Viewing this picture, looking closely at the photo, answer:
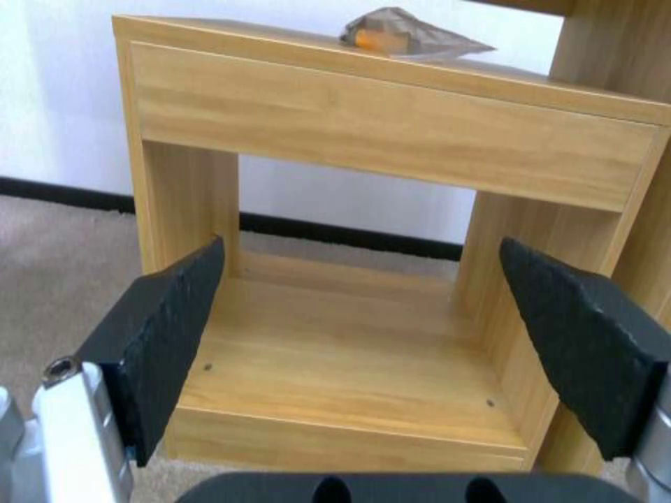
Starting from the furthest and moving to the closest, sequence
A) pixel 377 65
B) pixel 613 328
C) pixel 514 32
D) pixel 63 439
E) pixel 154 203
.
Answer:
pixel 514 32
pixel 154 203
pixel 377 65
pixel 613 328
pixel 63 439

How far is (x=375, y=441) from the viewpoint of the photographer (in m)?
0.545

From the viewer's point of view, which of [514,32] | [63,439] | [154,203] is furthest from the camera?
[514,32]

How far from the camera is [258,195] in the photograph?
109.8 centimetres

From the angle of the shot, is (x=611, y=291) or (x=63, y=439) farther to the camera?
(x=611, y=291)

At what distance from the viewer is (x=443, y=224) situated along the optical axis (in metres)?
1.112

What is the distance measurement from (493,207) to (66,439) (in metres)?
0.736

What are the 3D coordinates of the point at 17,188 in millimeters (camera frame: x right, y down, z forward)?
(-1049, -158, 1104)

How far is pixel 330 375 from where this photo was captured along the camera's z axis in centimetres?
62.0

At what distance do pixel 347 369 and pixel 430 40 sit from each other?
1.422 feet

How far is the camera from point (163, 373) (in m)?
0.087

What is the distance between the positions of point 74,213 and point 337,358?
0.994m

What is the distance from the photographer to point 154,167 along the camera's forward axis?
414 millimetres

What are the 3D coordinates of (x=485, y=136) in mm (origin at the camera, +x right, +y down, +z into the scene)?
(142, -84, 328)

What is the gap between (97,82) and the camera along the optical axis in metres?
0.989

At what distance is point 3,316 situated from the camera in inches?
29.90

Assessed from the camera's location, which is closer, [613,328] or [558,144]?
[613,328]

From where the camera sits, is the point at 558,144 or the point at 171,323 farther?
the point at 558,144

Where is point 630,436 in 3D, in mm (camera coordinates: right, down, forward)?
(68, 32, 79)

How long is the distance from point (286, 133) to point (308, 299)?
456mm

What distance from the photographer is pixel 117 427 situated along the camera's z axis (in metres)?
0.075

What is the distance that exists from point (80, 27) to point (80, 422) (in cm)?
121.0

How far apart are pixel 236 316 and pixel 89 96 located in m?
0.754
